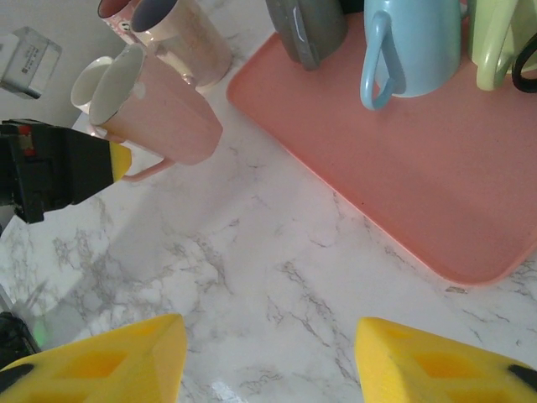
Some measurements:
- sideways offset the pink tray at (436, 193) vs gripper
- From here, 5.7 inches right.
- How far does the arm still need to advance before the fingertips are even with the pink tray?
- That'd be 7.7 inches.
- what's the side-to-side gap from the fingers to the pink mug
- 3.8 inches left to line up with the pink mug.
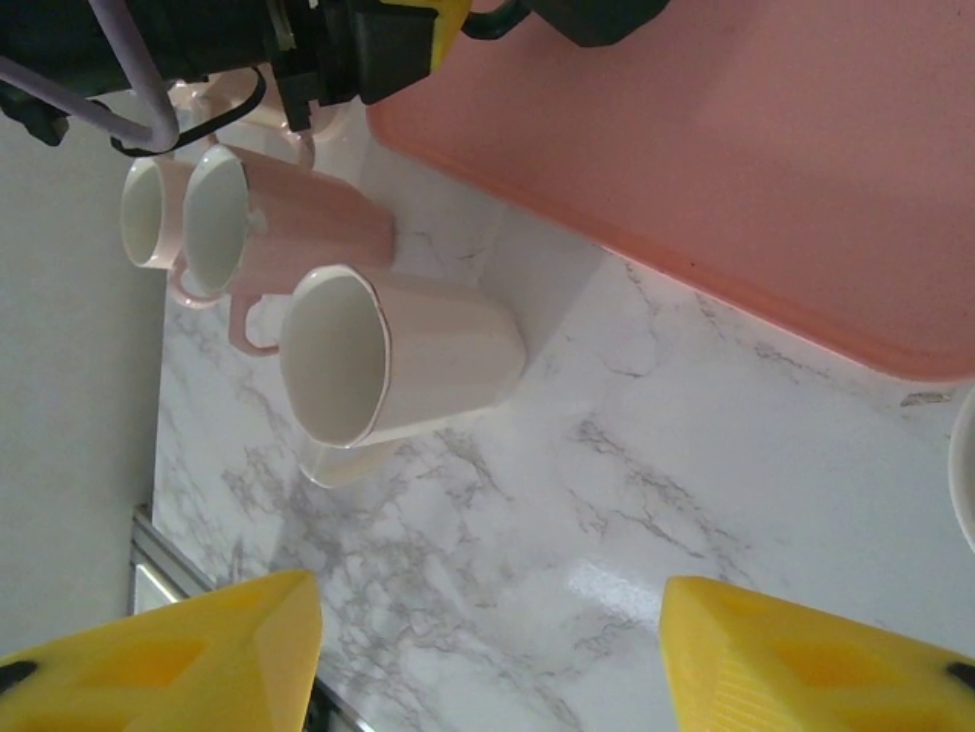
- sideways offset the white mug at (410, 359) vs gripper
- From here, 1.4 inches left.
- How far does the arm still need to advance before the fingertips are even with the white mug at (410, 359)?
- That'd be 6.5 inches.
